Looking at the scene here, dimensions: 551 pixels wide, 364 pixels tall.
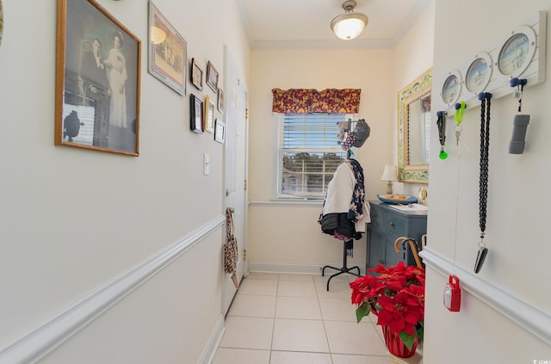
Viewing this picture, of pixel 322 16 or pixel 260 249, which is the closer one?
pixel 322 16

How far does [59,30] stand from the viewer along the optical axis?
1.78 feet

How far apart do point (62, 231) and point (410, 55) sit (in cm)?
314

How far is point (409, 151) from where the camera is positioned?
8.73 ft

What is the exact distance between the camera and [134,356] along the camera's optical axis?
0.86 m

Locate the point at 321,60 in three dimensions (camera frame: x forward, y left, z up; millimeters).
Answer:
(3145, -548, 1444)

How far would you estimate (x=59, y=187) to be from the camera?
22.2 inches

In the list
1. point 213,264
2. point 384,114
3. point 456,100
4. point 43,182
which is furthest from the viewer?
point 384,114

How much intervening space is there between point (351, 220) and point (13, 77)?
251cm

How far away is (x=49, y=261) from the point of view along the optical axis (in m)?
0.54

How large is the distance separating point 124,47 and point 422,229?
210 centimetres

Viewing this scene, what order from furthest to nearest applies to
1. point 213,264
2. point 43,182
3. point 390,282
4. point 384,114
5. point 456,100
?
point 384,114, point 213,264, point 390,282, point 456,100, point 43,182

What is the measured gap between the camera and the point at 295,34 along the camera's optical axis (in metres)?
2.97

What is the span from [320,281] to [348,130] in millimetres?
1693

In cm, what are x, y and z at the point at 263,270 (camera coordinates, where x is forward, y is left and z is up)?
(322, 15, -108)

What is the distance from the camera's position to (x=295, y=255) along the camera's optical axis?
3199 millimetres

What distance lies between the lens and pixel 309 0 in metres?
2.36

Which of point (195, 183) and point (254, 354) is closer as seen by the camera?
point (195, 183)

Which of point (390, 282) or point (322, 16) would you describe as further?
point (322, 16)

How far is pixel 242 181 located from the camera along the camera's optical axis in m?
2.83

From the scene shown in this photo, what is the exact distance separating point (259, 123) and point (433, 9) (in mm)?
1966

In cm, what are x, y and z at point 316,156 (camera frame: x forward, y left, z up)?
(321, -50, 31)

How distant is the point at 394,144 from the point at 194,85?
2.43 metres
